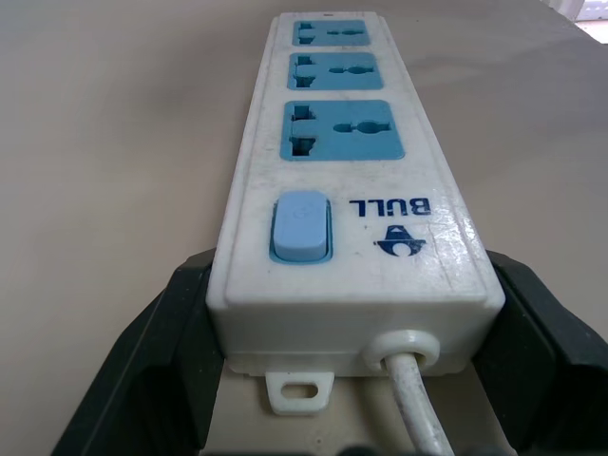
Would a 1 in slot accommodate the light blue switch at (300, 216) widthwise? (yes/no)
Yes
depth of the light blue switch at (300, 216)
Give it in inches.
About 3.1 in
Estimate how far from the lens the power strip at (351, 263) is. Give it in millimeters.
About 74 mm
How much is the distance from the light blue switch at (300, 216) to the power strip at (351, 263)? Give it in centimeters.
About 1.5 cm
